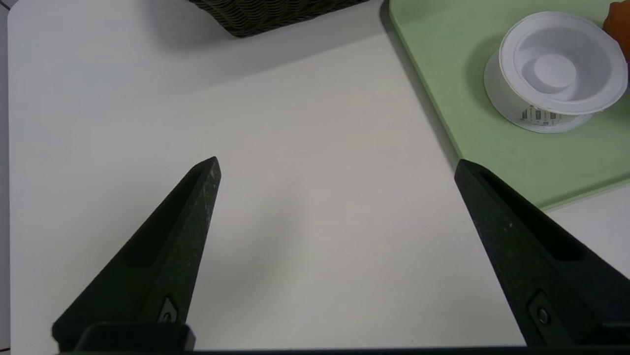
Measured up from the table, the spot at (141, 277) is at 21.3 cm.
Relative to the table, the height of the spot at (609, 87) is 3.4 cm.
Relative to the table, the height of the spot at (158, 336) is 22.3 cm.
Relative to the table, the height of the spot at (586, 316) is 21.1 cm.
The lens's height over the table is 28.4 cm.
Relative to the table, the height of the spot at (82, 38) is 0.0 cm.
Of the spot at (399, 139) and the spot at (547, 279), the spot at (547, 279) is higher.
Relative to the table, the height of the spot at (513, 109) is 1.5 cm.
